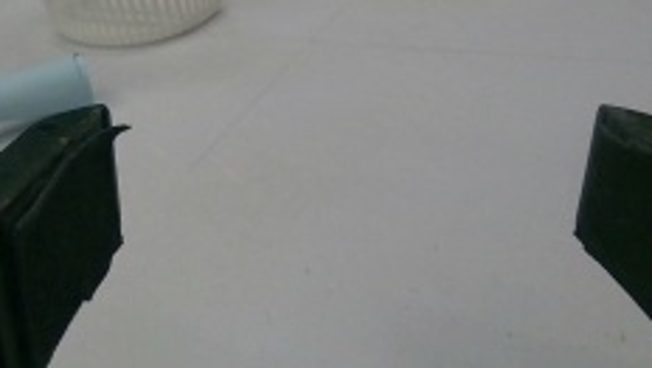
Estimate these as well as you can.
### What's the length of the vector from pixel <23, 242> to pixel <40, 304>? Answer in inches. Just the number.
0.4

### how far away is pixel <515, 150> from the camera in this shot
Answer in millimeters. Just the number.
256

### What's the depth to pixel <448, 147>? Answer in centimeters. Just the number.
26.3

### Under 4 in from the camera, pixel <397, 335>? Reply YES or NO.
NO

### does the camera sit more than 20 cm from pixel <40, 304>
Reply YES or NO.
NO

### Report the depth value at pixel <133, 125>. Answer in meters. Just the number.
0.308

